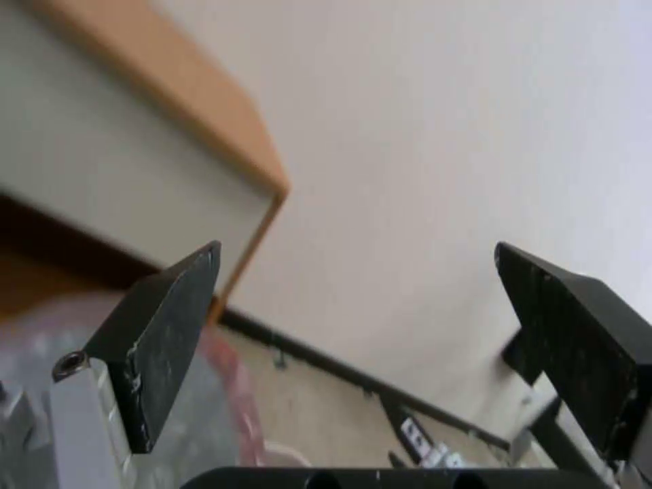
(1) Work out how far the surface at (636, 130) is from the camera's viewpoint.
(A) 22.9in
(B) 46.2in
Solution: B
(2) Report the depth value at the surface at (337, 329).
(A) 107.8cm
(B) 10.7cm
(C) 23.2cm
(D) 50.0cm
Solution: A
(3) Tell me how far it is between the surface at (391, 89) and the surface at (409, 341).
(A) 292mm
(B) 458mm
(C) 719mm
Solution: C
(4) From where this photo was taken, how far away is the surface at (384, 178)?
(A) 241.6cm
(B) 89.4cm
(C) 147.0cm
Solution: B
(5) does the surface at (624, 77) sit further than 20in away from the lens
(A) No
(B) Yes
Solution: B
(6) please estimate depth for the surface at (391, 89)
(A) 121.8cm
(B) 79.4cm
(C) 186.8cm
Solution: B
